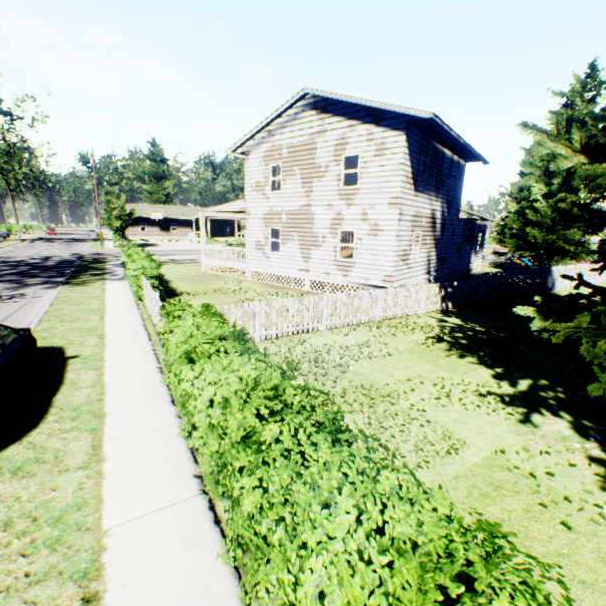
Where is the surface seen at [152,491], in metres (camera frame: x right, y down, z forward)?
(-1.97, 2.47, 4.25)

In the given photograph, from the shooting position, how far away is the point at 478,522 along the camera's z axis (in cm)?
208

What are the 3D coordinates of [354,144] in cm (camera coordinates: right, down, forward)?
(243, -747, 1491)

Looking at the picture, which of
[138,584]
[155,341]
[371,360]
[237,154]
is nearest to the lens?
[138,584]

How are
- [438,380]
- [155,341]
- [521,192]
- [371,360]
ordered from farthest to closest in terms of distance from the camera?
[521,192] > [155,341] > [371,360] > [438,380]

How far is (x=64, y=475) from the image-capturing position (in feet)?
14.7

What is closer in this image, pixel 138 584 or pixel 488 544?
pixel 488 544

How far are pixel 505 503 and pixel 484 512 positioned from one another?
1.29ft

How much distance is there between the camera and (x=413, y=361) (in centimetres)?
884

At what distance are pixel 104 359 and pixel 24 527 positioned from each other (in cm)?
501

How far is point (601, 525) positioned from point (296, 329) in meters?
7.92

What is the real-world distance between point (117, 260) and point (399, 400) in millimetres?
29859

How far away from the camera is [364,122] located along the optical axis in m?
14.4

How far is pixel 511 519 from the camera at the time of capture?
406 centimetres

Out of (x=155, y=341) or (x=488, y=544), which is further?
(x=155, y=341)

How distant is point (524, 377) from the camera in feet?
26.3

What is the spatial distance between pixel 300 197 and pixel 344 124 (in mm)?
4161

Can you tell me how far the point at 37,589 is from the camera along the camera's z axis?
10.2ft

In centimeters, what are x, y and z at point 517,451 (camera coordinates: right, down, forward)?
(351, 242, 523)

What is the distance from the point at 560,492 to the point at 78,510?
20.9 ft

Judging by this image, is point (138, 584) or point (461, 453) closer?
point (138, 584)

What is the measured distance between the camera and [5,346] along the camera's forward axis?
621 centimetres

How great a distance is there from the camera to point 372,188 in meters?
14.7
